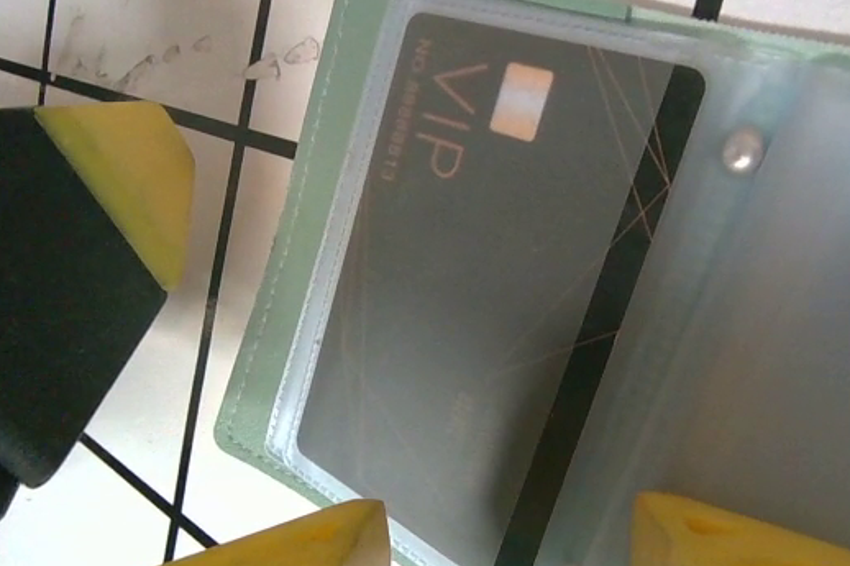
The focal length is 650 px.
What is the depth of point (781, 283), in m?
0.09
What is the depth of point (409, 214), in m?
0.12
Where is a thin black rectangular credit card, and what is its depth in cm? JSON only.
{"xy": [529, 150], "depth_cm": 10.2}
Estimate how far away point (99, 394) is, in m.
0.10
